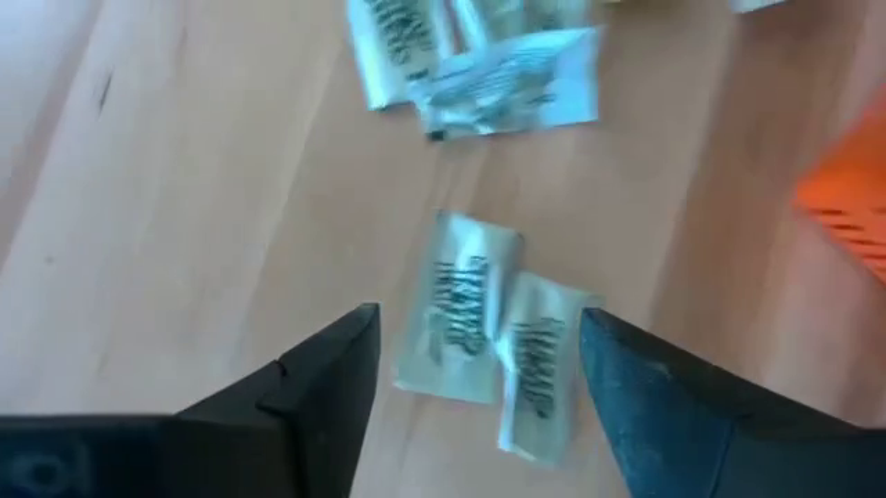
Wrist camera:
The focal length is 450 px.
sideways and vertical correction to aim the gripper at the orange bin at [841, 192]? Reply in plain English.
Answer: Just 105 mm to the right and 28 mm up.
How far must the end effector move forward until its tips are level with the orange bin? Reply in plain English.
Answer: About 31 mm.
